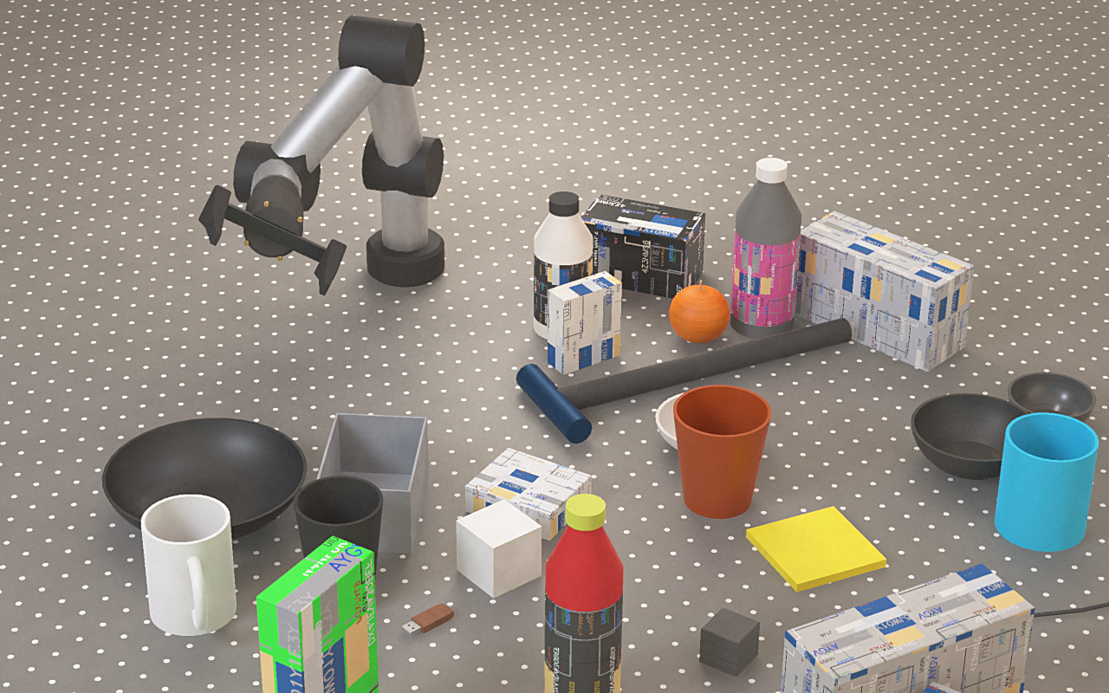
Looking through the camera, the mug located at x=189, y=564 is about 1.86 m away.
The nearer to the camera, of the bowl located at x=208, y=467 and the point at x=826, y=75, is the bowl located at x=208, y=467.
The point at x=168, y=55 is at a depth of 2.93 m.
Straight-line distance, the USB stick located at x=428, y=619 to the mug located at x=189, y=564: 0.20 m.
The estimated depth of the USB stick located at x=428, y=619 from the camera is 1.92 m.
The point at x=874, y=396 sits 2.24 m from the camera.
